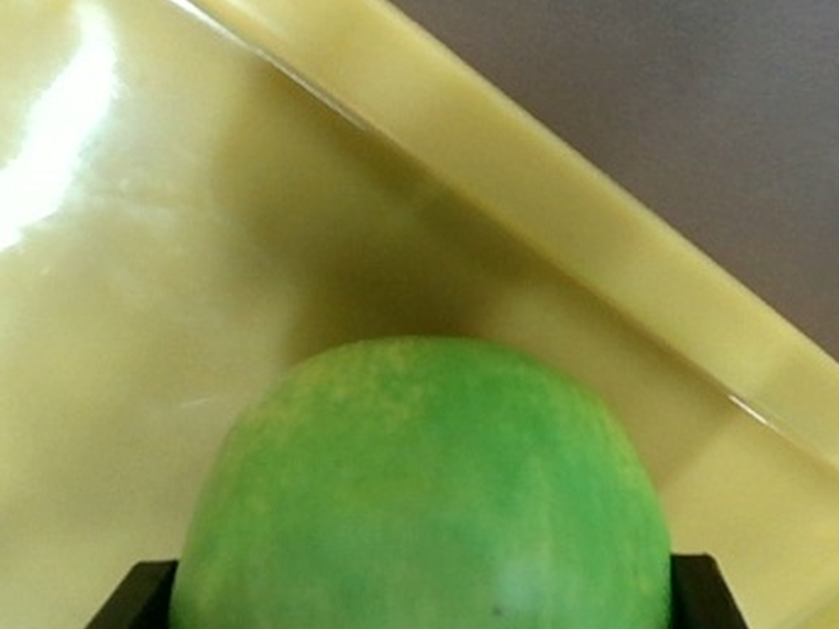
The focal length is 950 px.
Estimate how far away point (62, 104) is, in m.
0.150
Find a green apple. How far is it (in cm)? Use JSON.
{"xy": [419, 593], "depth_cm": 12.0}
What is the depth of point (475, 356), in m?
0.153
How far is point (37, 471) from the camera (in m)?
0.187
